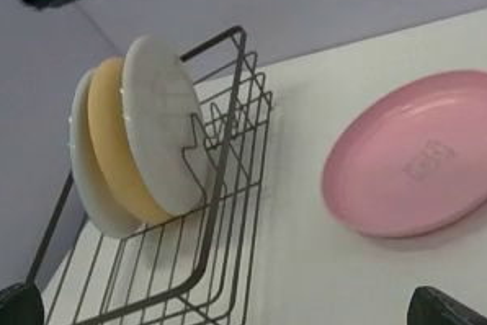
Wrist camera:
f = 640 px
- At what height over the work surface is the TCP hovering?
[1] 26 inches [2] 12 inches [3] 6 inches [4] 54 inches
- 2
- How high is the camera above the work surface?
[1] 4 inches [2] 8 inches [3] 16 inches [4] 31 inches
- 3
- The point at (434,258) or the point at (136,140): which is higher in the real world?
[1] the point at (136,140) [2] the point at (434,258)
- 1
